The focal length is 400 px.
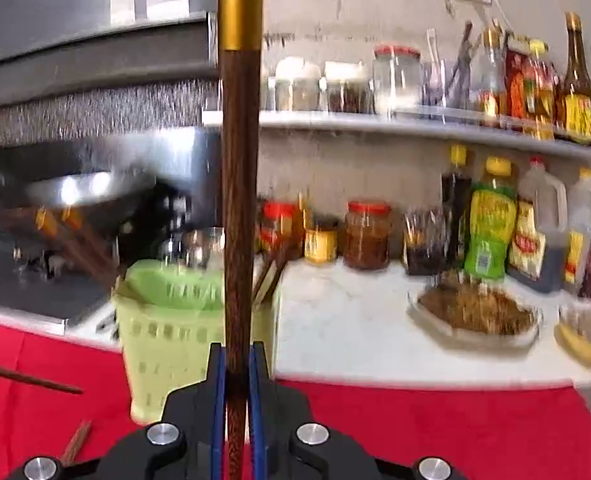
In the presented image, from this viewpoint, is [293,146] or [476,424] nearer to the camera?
[476,424]

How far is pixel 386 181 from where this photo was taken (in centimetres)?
78.8

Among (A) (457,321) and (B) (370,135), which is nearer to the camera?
(A) (457,321)

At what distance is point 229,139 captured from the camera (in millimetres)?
72

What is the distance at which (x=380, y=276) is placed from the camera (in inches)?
29.27

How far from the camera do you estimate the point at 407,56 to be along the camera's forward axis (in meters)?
0.624

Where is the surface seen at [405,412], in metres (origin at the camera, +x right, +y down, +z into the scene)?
(0.119, 0.174, 0.371)

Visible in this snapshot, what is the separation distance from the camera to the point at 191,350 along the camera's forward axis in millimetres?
308

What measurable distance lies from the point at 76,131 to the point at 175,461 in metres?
0.954

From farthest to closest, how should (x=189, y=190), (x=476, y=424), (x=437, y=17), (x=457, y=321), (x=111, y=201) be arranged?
(x=189, y=190) → (x=437, y=17) → (x=111, y=201) → (x=457, y=321) → (x=476, y=424)

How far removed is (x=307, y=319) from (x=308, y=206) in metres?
0.307

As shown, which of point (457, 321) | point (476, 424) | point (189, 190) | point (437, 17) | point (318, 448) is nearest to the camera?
point (318, 448)

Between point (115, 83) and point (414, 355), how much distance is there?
0.781 meters

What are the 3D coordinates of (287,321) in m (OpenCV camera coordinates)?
(-0.010, 0.118, 0.564)

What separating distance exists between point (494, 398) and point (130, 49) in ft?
2.923

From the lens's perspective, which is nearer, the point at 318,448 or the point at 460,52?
the point at 318,448

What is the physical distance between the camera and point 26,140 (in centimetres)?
84.1

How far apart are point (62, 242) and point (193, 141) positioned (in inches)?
23.59

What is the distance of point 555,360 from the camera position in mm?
458

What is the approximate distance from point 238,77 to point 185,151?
31.26 inches

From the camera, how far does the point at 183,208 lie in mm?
846

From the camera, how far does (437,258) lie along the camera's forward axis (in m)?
0.739

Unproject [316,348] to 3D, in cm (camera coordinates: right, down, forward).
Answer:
(2.9, 13.8, 49.7)
